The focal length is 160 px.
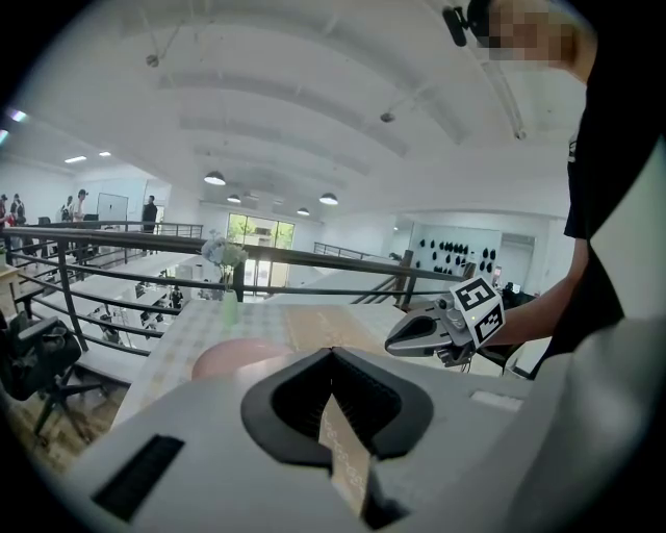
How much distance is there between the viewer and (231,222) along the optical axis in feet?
17.301

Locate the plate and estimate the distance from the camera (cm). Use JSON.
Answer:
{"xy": [234, 357], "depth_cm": 33.8}

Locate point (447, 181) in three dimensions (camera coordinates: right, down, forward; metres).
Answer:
(2.281, -1.708, 2.448)

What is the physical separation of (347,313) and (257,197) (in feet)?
19.794

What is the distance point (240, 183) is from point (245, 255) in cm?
603.2

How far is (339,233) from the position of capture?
5377mm

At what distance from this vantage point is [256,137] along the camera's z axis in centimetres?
289.2

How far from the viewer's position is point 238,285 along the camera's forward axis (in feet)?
2.534

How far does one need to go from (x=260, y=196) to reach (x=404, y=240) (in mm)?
5300

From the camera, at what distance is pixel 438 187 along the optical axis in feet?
8.645

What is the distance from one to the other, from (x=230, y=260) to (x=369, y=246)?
14.166ft

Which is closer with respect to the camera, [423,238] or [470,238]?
[470,238]

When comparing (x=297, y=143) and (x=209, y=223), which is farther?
(x=209, y=223)

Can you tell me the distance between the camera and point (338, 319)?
0.735m

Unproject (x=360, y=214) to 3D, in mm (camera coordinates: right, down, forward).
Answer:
(903, -1676, 4734)

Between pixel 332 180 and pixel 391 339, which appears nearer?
pixel 391 339

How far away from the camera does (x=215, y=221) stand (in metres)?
5.033

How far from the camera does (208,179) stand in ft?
9.510
